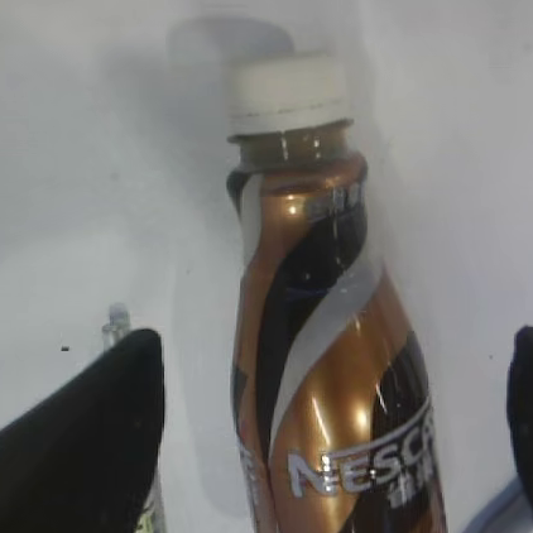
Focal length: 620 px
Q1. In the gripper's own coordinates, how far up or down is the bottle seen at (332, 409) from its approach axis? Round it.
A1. Down: 0.03 m.

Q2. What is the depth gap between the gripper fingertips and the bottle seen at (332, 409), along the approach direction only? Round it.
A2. 0.02 m.

